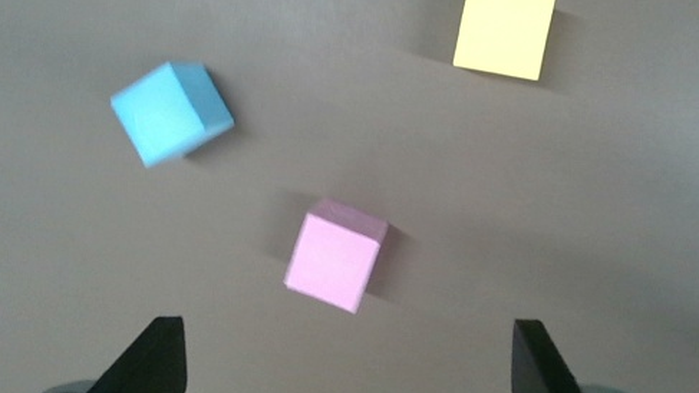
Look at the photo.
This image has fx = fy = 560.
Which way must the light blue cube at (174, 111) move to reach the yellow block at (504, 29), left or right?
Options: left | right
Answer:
right
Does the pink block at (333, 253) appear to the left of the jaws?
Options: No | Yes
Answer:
Yes
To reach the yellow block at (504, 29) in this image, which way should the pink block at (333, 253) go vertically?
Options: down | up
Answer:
up
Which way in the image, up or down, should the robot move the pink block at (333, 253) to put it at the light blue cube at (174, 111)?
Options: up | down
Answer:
up
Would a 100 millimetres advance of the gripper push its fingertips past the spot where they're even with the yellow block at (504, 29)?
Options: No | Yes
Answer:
No
